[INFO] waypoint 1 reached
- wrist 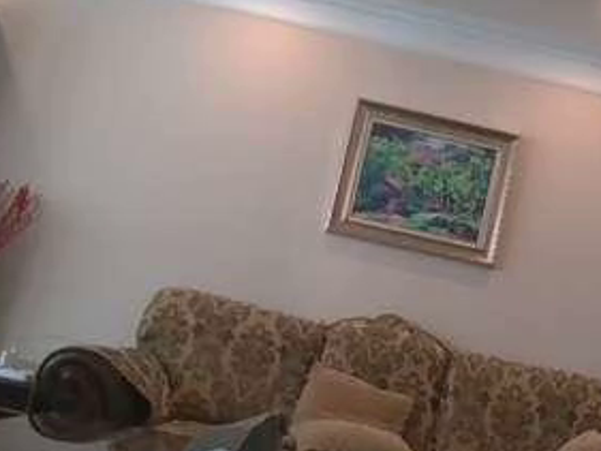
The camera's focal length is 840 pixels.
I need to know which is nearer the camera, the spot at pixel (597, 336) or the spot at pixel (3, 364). The spot at pixel (3, 364)
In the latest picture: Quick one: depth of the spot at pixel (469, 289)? 3.8 meters
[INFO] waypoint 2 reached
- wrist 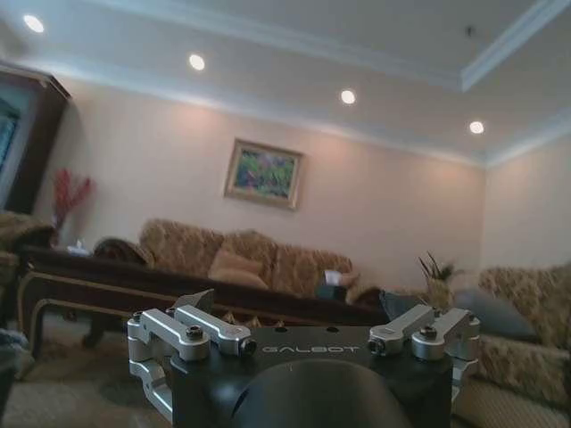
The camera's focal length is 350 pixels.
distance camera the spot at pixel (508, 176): 3.8 meters
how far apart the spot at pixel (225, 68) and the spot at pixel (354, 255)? 2.3 meters
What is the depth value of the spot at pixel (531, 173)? 3.5 meters
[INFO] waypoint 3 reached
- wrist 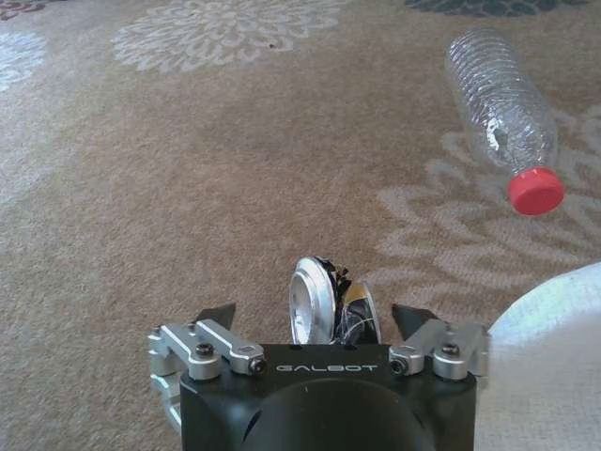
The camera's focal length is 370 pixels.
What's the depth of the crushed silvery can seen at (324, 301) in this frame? 0.2 meters
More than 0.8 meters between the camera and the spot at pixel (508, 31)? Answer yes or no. No
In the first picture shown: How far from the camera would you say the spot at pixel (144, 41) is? 4.1 meters
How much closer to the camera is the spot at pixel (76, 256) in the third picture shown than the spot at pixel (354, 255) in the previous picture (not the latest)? 3.4 meters
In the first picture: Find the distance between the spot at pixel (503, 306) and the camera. 3.7 meters
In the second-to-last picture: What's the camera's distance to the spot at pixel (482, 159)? 4.1 meters
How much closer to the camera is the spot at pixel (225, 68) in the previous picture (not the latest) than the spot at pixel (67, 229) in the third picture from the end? 0.5 meters
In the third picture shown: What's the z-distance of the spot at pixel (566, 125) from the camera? 0.3 meters
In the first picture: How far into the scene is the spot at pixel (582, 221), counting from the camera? 3.8 meters
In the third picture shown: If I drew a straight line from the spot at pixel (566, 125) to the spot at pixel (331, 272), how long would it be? 0.3 meters
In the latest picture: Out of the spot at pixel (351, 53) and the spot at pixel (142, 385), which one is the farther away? The spot at pixel (351, 53)
